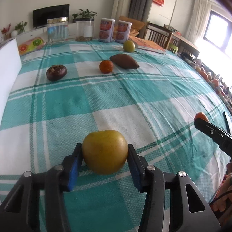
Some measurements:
The actual distance between the small orange mandarin @ column 106, row 66 and the dark purple wrinkled fruit @ column 56, row 72 is close to 10.8 cm.
Pixel column 94, row 92 lies at roughly 19.5 cm from the camera.
Between the teal-and-white checked tablecloth @ column 141, row 92 and the round yellow-skinned fruit @ column 104, row 151, the one that comes first in depth is the round yellow-skinned fruit.
In this image, the depth of the dark purple wrinkled fruit @ column 56, row 72 is roughly 18.4 cm.
Looking through the camera, the brown pointed oval fruit @ column 124, row 61 is about 26.2 cm away.
Taking depth into account, the round yellow-skinned fruit @ column 104, row 151 and the brown pointed oval fruit @ column 124, row 61 are 24.5 cm apart.
As the crow flies, the yellow-green round fruit @ column 128, row 45 to the teal-and-white checked tablecloth @ column 141, row 92 is 25.7 cm.
